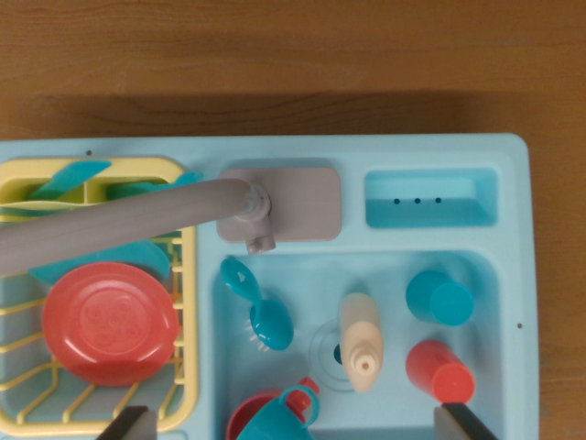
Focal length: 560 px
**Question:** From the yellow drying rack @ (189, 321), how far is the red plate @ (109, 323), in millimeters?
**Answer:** approximately 84 mm

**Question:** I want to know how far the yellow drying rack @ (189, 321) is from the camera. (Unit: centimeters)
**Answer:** approximately 37.7 cm

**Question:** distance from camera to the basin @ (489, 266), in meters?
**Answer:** approximately 0.397 m

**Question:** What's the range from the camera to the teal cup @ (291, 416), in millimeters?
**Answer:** approximately 384 mm

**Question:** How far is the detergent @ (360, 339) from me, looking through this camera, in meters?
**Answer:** approximately 0.363 m

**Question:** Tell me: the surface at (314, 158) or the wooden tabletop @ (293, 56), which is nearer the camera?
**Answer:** the surface at (314, 158)

